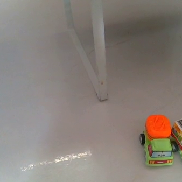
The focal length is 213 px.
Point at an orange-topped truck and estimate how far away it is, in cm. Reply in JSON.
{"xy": [158, 139], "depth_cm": 22.1}
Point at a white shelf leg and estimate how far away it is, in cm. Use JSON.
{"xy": [99, 50], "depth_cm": 23.6}
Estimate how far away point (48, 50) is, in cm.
38.1
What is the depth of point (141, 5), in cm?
47.1
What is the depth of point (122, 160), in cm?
24.1
